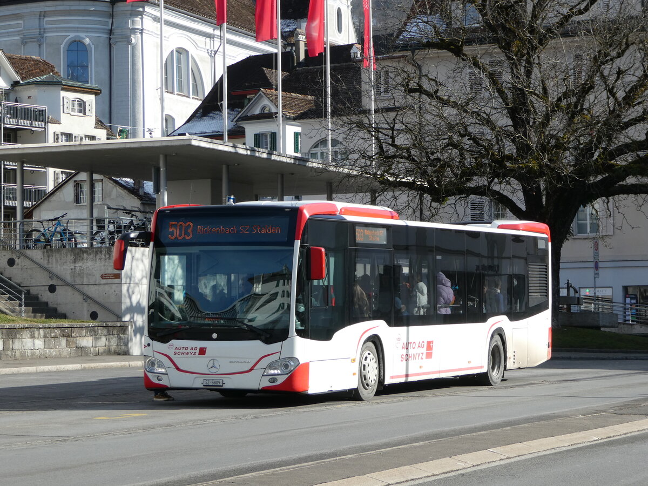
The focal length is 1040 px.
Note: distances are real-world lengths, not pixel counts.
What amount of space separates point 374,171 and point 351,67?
38.4 m

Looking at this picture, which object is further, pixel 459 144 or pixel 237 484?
pixel 459 144

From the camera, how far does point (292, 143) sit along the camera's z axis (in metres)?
63.9

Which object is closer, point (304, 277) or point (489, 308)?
point (304, 277)

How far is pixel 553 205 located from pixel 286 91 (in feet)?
136

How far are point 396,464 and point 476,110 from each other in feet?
73.7

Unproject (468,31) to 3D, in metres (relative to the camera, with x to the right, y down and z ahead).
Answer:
(4.58, -6.69, 32.78)

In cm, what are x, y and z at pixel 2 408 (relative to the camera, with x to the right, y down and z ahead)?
(-456, 235, 1473)

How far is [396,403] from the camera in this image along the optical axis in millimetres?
15125

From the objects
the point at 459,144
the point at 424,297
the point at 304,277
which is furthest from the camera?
the point at 459,144

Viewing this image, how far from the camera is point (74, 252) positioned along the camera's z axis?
31078 mm

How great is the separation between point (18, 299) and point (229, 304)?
18.6m

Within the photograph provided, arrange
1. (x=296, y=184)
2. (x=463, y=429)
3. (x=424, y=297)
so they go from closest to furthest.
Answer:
(x=463, y=429) → (x=424, y=297) → (x=296, y=184)

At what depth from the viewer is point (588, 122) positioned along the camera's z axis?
2923 centimetres

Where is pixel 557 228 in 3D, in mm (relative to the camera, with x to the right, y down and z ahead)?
(7413, -454, 32969)

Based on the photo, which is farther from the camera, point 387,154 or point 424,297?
point 387,154

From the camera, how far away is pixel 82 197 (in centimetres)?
6944

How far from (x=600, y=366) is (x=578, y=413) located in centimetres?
1284

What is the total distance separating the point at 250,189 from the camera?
42.5m

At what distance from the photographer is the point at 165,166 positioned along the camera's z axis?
106ft

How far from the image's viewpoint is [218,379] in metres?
13.9

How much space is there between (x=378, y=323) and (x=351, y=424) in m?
3.70

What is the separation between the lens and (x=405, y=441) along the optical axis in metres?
10.4
